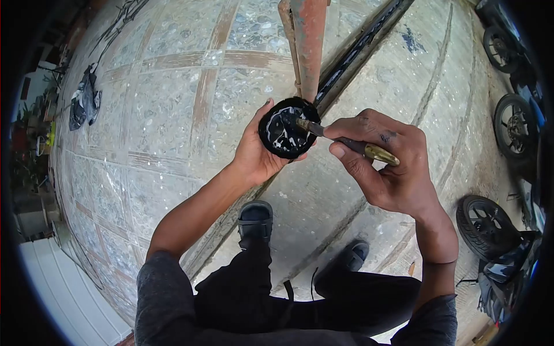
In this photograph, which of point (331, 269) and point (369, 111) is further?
point (331, 269)

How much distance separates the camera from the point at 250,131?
0.254 metres

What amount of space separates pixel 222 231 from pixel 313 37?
0.736 m

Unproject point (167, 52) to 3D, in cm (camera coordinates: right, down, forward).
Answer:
(-43.8, -44.3, 47.6)

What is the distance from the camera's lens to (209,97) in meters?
0.529

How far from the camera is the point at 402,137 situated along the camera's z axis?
0.365 ft

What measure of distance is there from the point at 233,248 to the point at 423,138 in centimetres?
68.6

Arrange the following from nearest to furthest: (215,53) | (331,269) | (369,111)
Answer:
(369,111), (215,53), (331,269)

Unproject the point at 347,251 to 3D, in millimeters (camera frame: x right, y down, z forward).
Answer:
(267, 336, 614)

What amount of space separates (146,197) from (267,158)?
613 millimetres

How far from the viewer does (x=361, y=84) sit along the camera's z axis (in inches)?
21.15

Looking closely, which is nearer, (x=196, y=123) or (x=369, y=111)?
(x=369, y=111)

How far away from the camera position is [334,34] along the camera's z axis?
0.503 metres

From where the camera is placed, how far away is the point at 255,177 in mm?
281

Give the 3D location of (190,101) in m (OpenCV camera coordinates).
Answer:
(-0.307, -0.226, 0.526)

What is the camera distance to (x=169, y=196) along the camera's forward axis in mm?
581

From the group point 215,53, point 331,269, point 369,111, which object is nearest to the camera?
point 369,111

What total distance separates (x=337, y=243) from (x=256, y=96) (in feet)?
1.971

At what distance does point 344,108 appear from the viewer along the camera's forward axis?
0.552 metres

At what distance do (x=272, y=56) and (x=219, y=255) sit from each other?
74.6 cm

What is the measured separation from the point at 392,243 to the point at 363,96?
60.9 cm

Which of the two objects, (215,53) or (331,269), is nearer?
(215,53)

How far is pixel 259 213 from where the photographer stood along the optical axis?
53.4 cm
